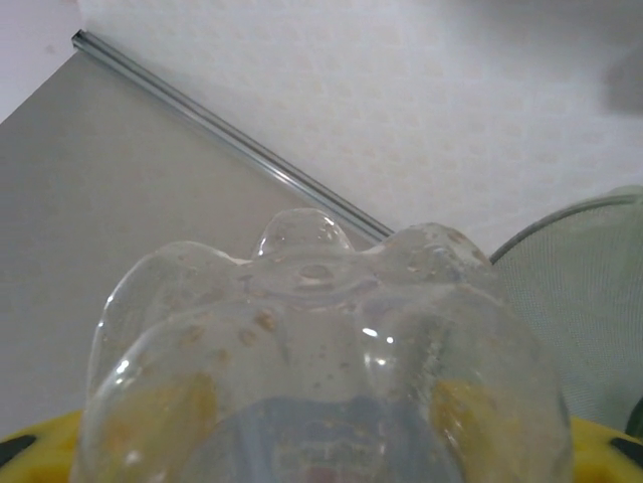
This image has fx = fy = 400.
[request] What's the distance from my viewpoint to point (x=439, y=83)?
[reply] ~51.8 cm
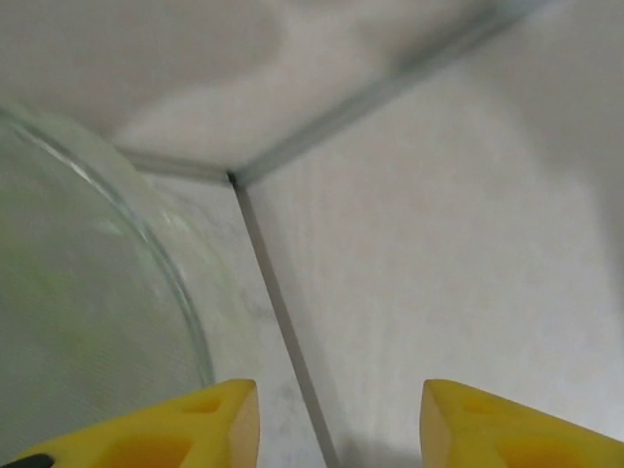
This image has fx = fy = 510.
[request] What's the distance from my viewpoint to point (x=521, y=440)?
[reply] ~6.8 cm
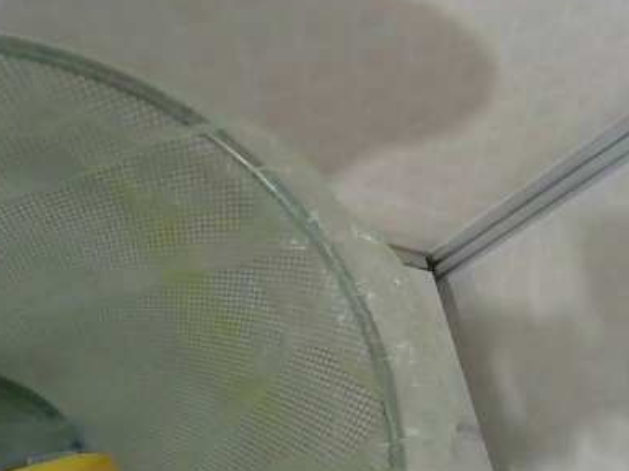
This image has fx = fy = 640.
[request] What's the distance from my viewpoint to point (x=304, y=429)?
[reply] ~30.1 cm
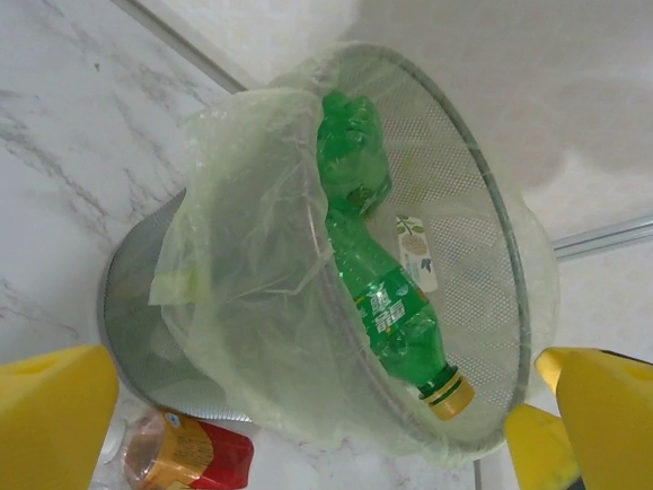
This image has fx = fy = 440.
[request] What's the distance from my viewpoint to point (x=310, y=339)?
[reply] ~19.2 cm
